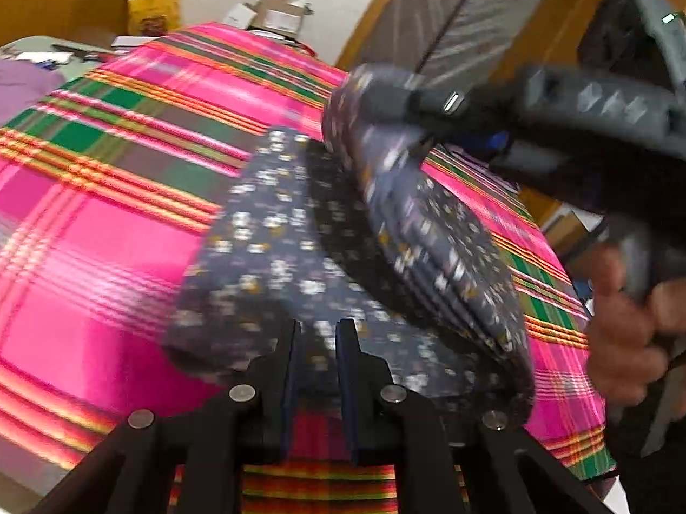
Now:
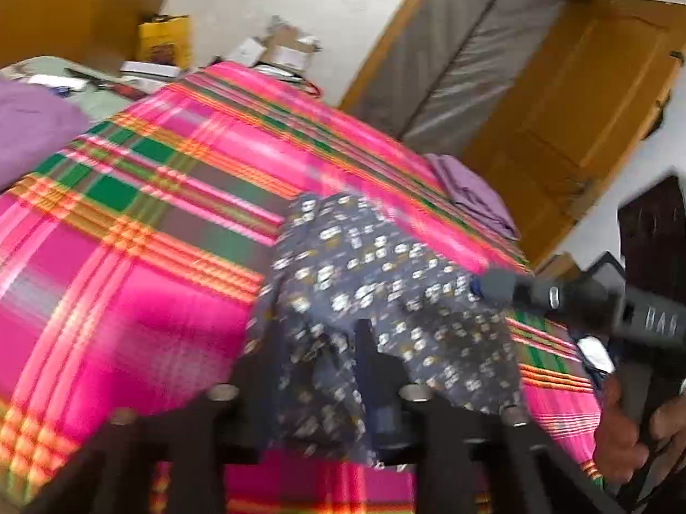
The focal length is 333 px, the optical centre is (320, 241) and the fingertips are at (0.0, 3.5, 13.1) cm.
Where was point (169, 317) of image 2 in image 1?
[117, 243]
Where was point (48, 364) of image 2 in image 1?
out of view
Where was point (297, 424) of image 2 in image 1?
[234, 354]
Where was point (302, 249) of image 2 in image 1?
[264, 177]
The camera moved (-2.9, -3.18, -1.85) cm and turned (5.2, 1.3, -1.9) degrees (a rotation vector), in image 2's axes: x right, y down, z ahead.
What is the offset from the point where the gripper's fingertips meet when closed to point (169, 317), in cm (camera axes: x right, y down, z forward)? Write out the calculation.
Match in image 1: (117, 243)
Lens distortion: too large to triangulate
Depth by eye ≈ 17.4 cm
Right of the camera ≈ -8.7 cm
Down from the camera ≈ 4.4 cm
Offset = (right, down, depth) − fingertips = (-8.7, 4.4, 17.4) − (0.0, 3.5, 13.1) = (-8.7, 0.9, 4.3) cm
Between the fingers? no
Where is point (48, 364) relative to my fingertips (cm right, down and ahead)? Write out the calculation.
Match in image 1: out of view, so can't triangulate
Depth by eye ≈ 11.4 cm
Right of the camera ≈ -13.3 cm
Down from the camera ≈ 6.0 cm
Offset = (right, down, depth) − fingertips = (-13.3, 6.0, 11.4) − (0.0, 3.5, 13.1) = (-13.3, 2.5, -1.7) cm
Between the fingers? no
